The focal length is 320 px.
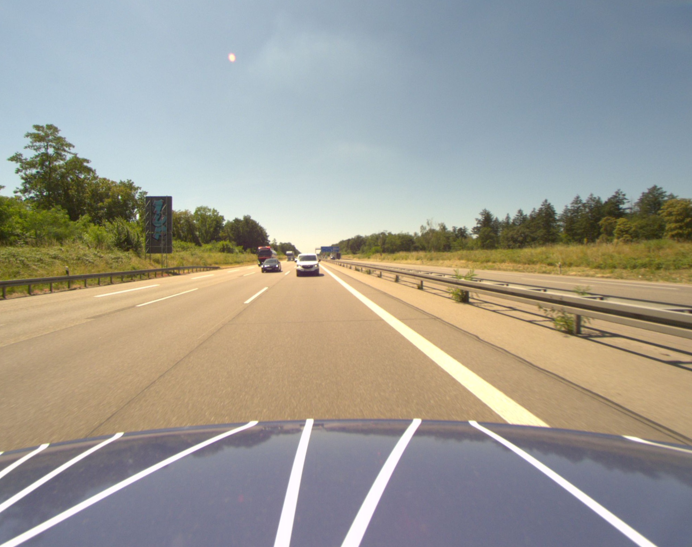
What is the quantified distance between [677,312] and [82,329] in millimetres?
16447

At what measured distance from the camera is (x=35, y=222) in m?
23.1

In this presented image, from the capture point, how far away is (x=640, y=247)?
30135 millimetres

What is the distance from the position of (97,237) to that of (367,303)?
2976 cm

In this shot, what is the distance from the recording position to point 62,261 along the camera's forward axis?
2010 centimetres

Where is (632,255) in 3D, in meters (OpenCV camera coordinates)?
(23.87, -1.63, 29.77)

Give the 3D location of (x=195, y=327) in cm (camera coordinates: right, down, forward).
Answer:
(-375, 133, 752)

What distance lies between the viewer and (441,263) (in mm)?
61138

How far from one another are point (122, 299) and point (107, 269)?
13.6m

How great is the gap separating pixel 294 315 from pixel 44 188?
50.8 meters

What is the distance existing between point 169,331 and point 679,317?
43.6ft

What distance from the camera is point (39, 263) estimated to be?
59.1 ft

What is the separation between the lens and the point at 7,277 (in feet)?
49.0

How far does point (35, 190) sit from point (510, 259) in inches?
2673

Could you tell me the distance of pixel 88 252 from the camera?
78.5 feet

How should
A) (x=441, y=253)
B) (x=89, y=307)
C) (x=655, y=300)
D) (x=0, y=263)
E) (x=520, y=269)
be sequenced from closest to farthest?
1. (x=89, y=307)
2. (x=655, y=300)
3. (x=0, y=263)
4. (x=520, y=269)
5. (x=441, y=253)

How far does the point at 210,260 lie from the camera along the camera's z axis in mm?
48452

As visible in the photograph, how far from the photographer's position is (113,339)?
20.8ft

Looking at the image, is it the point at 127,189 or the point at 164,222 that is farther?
the point at 127,189

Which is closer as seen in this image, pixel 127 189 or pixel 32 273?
pixel 32 273

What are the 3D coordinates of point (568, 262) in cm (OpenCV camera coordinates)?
(2162, -112, 3417)

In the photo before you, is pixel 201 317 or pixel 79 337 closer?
pixel 79 337

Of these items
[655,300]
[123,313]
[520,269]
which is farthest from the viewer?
[520,269]
